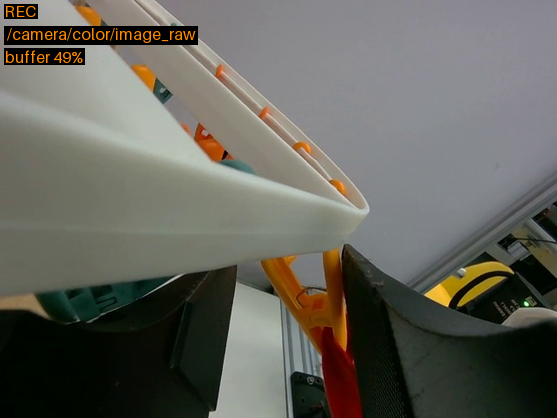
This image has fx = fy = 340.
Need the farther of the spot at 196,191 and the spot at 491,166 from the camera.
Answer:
the spot at 491,166
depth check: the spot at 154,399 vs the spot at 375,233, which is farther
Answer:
the spot at 375,233
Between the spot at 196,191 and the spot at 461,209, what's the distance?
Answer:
72.0 cm
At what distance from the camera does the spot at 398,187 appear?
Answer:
63.5 cm
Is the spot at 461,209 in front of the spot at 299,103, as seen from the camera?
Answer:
no
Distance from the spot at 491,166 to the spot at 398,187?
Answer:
17.3 cm
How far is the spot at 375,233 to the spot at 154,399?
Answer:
67.1 cm
